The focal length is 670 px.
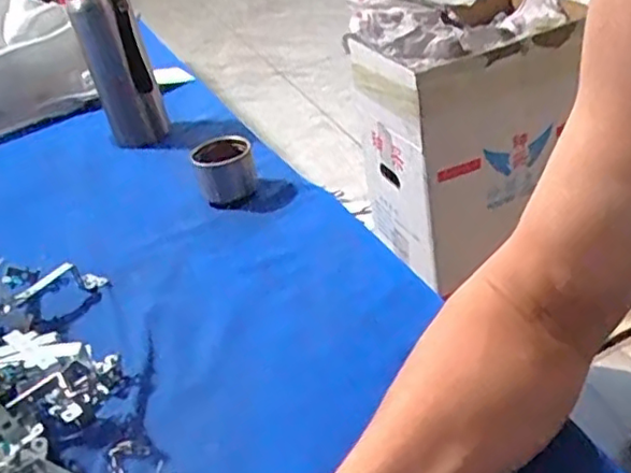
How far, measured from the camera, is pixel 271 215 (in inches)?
25.88

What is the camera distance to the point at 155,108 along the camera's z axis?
0.86m

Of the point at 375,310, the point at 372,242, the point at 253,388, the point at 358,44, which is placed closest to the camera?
the point at 253,388

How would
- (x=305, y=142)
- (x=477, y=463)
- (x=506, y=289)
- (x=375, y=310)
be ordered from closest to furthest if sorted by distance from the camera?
(x=477, y=463) → (x=506, y=289) → (x=375, y=310) → (x=305, y=142)

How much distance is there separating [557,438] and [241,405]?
0.701 feet

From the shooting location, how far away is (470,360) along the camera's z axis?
38.1cm

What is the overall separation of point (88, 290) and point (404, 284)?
28.1 cm

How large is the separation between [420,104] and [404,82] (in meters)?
0.06

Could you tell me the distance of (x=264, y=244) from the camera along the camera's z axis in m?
0.62

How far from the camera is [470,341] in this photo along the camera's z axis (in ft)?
1.28

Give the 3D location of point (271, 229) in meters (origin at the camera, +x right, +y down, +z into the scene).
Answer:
(-0.042, -0.007, 0.639)

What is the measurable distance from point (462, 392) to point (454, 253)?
890 mm

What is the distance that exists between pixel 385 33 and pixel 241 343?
91.7cm

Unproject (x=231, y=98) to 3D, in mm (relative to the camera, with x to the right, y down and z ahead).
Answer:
(-312, -513, 2504)

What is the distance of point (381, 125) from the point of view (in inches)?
49.99

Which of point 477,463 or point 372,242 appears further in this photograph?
point 372,242

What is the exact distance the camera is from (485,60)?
1.10m

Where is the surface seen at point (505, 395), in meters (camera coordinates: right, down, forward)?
(0.108, 0.090, 0.381)

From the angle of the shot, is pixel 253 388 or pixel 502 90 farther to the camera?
pixel 502 90

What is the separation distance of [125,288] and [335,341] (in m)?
0.20

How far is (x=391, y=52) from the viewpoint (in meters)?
1.29

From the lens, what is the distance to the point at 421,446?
0.35 metres

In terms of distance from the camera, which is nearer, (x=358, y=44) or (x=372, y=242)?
(x=372, y=242)
